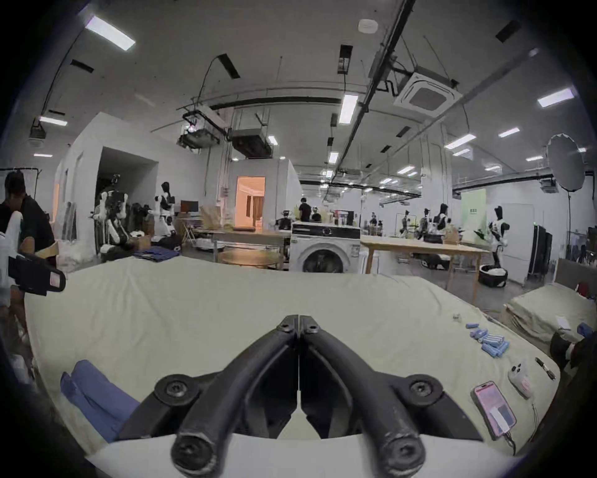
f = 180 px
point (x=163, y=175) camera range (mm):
3864
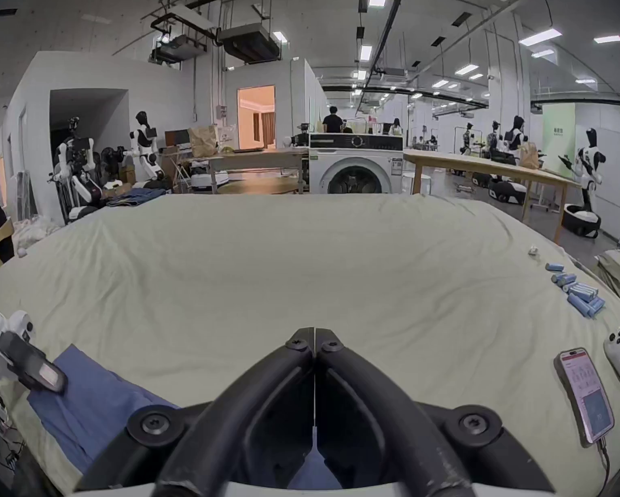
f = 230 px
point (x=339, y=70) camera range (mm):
6388
